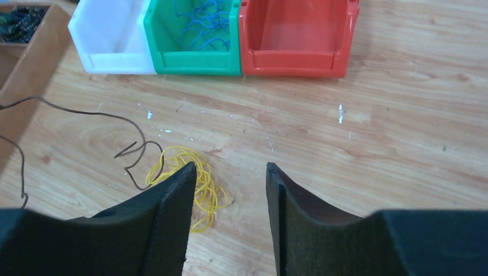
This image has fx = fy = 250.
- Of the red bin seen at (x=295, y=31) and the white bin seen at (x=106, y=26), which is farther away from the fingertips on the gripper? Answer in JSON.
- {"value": "white bin"}
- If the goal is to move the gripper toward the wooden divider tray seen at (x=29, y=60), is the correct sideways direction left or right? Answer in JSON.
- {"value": "left"}
